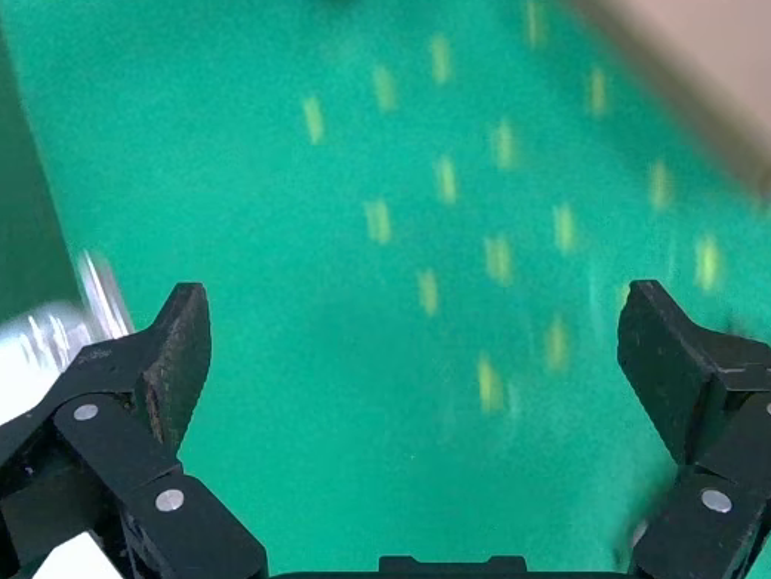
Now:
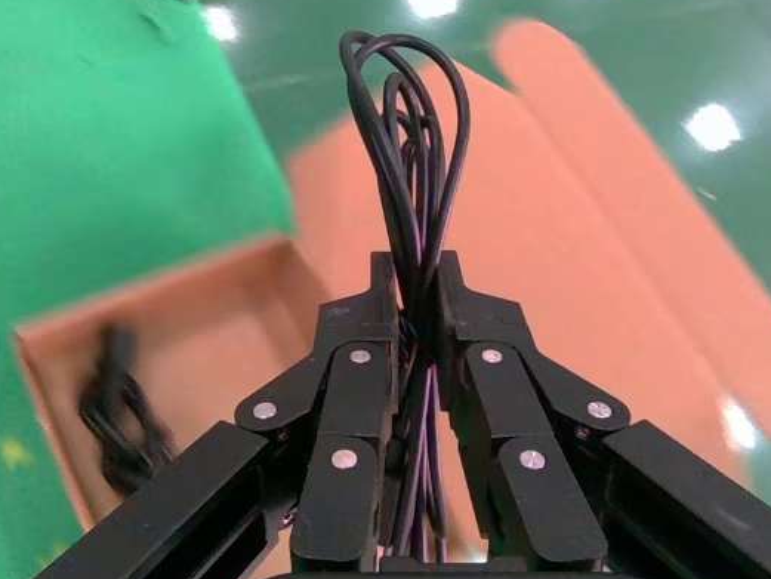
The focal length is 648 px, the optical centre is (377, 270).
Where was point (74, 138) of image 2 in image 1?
out of view
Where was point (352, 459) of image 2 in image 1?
on the gripper
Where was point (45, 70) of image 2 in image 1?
out of view
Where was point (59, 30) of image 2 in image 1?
out of view
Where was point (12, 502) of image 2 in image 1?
[511, 39]
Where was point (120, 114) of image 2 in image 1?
out of view
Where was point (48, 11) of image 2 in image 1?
out of view
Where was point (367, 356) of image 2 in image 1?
on the gripper
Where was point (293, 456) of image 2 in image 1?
on the gripper
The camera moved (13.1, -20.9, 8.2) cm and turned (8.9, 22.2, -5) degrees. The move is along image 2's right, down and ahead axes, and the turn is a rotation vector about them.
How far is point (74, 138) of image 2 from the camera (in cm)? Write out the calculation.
Match in image 1: out of view, so can't triangulate
Estimated depth ≈ 47.2 cm
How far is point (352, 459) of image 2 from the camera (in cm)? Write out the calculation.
Match in image 1: it moves with the camera, so can't triangulate
Estimated depth ≈ 8.8 cm
